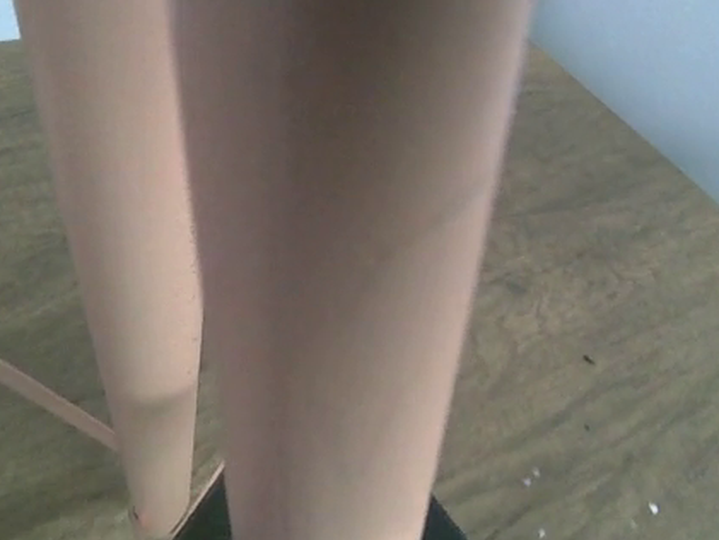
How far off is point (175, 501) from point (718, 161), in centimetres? 55.9 centimetres
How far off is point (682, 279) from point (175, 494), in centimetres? 39.1 centimetres
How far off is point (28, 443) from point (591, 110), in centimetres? 51.6 centimetres
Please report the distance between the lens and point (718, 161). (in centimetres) 60.3 centimetres
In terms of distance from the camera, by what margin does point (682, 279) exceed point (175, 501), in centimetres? 25.0 centimetres
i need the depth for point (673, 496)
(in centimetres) 36.2 centimetres
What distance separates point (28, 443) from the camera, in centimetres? 26.7 centimetres
